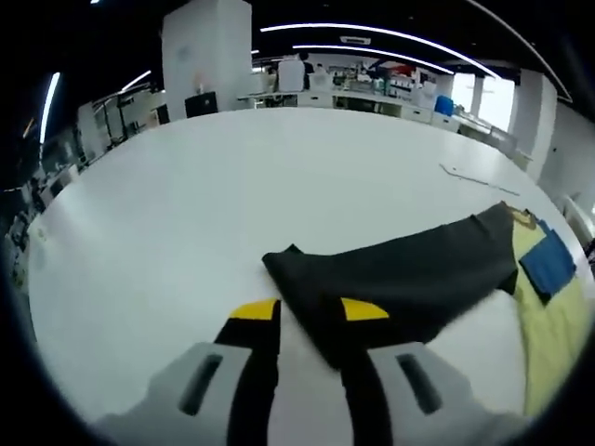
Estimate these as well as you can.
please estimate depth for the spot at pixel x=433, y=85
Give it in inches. 62.1
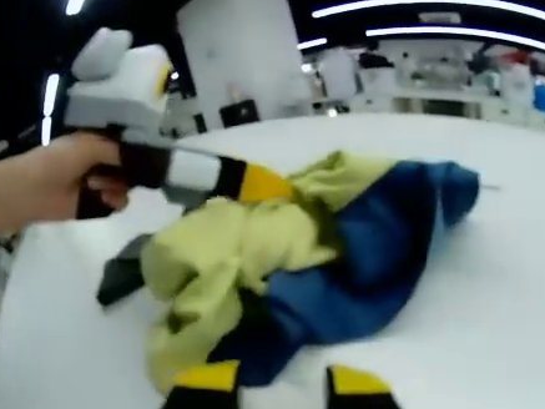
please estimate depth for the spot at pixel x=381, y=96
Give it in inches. 75.7
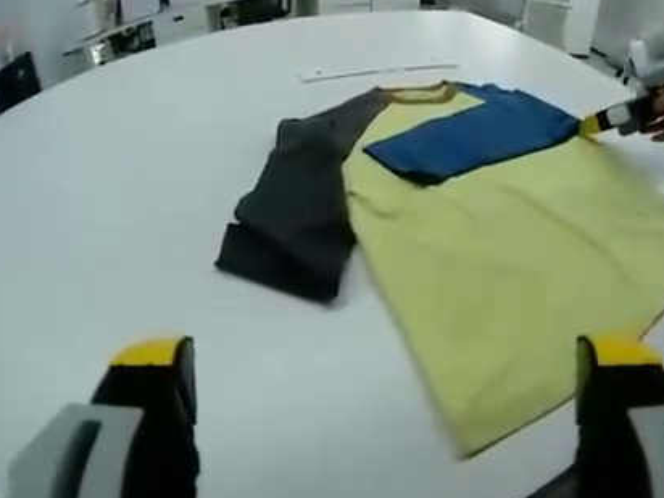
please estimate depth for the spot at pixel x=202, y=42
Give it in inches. 31.4
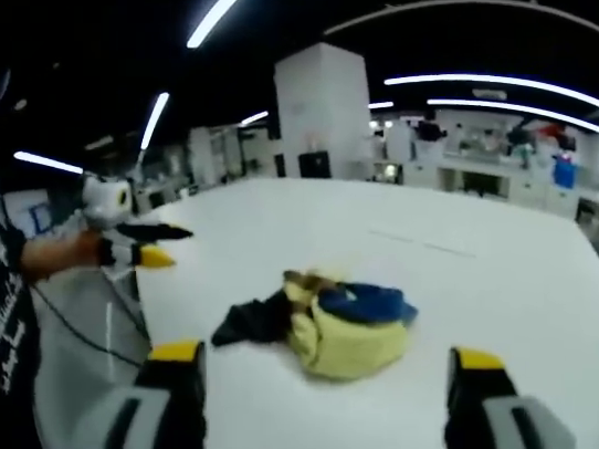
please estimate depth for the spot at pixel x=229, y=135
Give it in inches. 230.2
